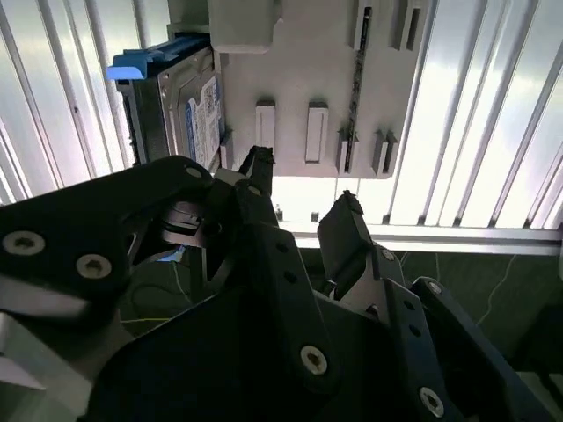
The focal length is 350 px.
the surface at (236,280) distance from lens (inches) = 4
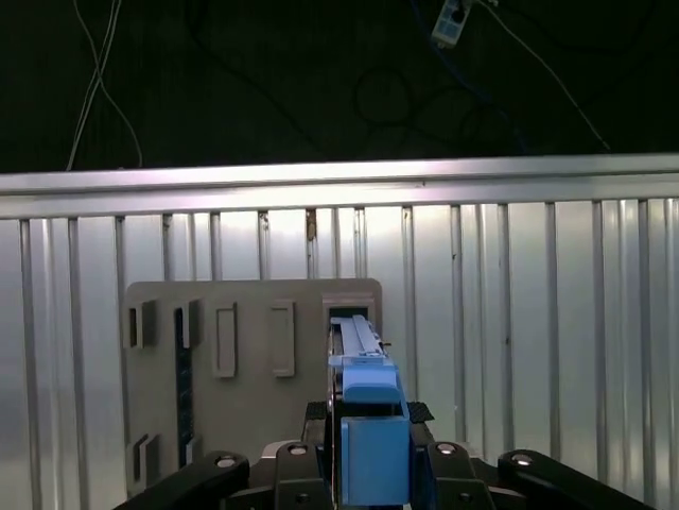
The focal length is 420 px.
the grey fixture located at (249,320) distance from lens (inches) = 13
